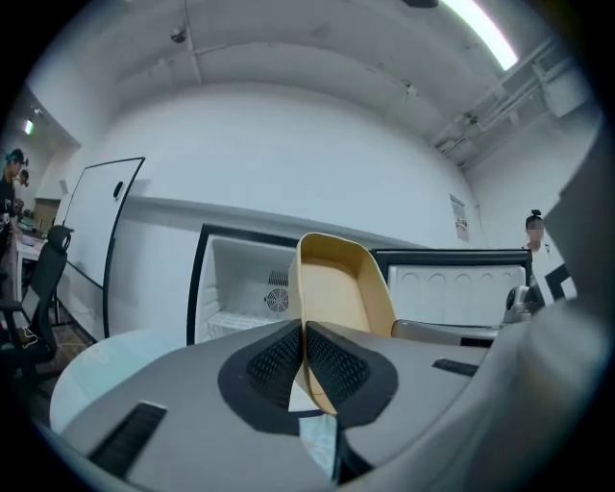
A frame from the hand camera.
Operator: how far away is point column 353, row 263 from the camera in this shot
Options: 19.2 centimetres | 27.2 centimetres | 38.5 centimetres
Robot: 19.2 centimetres
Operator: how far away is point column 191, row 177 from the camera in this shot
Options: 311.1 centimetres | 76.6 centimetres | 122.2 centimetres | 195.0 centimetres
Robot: 76.6 centimetres
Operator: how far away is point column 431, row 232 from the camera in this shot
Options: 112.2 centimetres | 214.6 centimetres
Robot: 112.2 centimetres
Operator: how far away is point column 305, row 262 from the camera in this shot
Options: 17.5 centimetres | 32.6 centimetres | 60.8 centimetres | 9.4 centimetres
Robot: 17.5 centimetres
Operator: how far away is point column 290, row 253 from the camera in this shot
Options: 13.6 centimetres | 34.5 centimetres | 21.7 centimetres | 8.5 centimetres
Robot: 34.5 centimetres
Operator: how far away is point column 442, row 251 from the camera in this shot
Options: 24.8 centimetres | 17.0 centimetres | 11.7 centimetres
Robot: 24.8 centimetres
